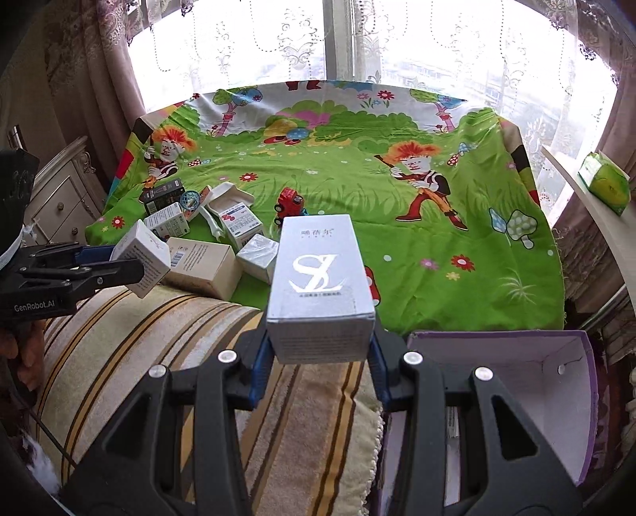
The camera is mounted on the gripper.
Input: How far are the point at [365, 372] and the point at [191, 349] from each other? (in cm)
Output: 12.9cm
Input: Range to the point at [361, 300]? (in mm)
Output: 89mm
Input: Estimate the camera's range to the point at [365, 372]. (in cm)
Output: 16.6cm
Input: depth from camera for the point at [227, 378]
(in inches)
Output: 2.6in
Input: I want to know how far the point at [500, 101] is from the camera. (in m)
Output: 0.455m
